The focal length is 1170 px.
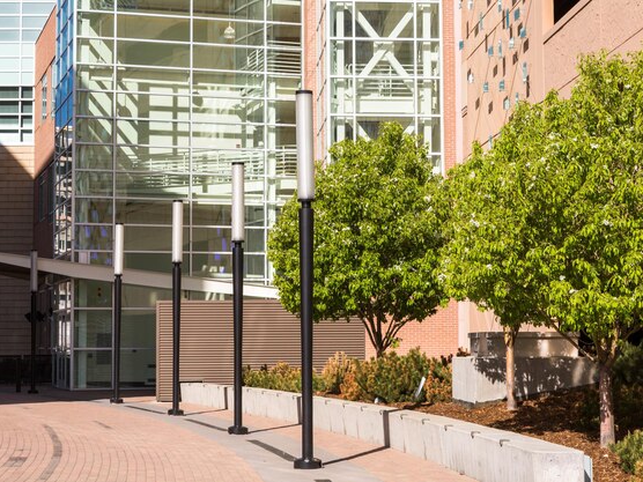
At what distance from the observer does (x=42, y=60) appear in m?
57.0

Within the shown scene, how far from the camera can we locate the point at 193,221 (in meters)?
45.2

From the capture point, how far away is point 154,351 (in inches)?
1743

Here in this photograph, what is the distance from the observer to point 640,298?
14.6m

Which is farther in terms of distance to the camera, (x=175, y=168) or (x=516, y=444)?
(x=175, y=168)

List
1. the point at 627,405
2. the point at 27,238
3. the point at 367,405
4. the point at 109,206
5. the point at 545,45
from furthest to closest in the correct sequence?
the point at 27,238 → the point at 109,206 → the point at 545,45 → the point at 367,405 → the point at 627,405

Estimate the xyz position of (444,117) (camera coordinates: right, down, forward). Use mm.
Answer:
(4283, -4303, 40785)

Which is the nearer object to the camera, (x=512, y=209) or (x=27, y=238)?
(x=512, y=209)

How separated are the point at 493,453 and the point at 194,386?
764 inches

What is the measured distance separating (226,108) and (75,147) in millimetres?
6081

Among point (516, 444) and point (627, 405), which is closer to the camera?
point (516, 444)

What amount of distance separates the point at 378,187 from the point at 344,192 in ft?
2.81

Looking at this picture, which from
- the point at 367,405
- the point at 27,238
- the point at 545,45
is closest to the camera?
the point at 367,405

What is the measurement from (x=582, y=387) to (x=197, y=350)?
1519cm

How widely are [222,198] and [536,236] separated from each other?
31.0 m

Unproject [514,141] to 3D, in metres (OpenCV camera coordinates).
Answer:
(2.76, -1.43, 16.82)

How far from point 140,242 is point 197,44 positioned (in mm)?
8322

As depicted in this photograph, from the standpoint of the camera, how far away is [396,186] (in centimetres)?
2708

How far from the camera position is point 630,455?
13.8 m

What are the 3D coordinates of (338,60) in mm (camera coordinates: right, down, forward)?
(586, -6307, 41001)

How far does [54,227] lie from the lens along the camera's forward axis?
159ft

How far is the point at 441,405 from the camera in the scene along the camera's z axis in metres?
22.9

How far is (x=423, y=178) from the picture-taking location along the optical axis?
28.4 meters
